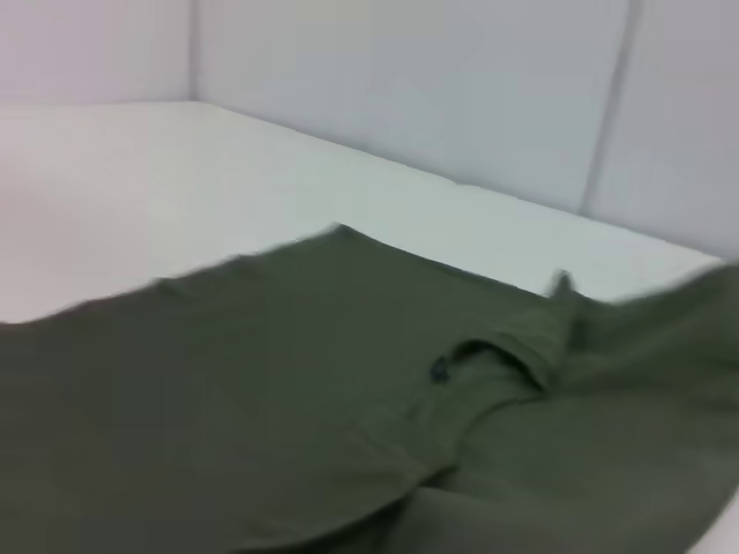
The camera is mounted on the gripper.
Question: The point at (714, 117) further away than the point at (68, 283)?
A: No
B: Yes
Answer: B

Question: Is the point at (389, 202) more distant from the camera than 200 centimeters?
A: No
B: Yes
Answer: A

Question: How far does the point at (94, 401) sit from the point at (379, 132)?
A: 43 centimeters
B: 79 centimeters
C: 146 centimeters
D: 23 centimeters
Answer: B

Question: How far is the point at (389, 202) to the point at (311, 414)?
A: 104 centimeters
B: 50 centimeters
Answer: B

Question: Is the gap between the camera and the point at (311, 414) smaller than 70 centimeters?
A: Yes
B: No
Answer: A

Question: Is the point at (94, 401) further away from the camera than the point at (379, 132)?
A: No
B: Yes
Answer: A

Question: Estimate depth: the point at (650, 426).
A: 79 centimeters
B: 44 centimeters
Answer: B

